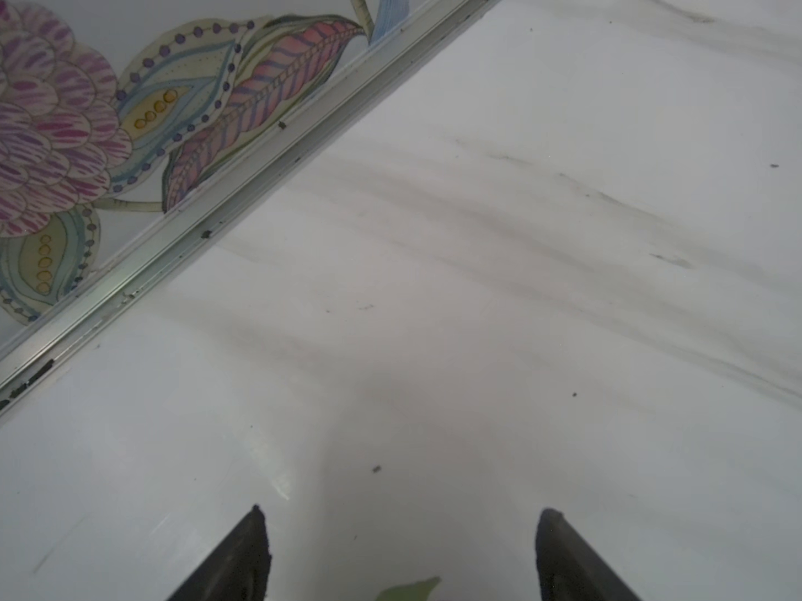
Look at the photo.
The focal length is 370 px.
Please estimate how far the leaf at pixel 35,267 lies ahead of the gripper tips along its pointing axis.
9.3 cm

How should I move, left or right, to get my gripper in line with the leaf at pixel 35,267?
left

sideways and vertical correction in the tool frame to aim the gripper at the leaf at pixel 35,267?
left 16.1 cm; up 3.5 cm

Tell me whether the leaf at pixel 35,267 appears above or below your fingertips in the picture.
above

